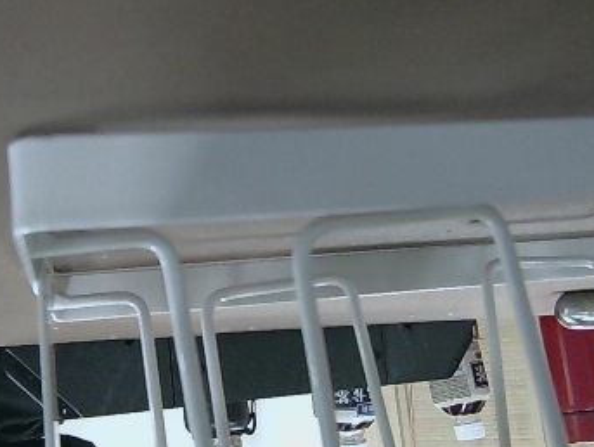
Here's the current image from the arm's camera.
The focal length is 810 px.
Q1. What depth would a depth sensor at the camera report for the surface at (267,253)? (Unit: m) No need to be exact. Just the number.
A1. 0.24

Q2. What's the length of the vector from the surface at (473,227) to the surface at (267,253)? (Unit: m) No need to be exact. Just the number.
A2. 0.06

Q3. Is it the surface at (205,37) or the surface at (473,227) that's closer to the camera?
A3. surface at (205,37)

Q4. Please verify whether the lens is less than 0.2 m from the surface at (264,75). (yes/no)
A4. Yes

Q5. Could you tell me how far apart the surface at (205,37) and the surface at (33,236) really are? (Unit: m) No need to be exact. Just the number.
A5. 0.06

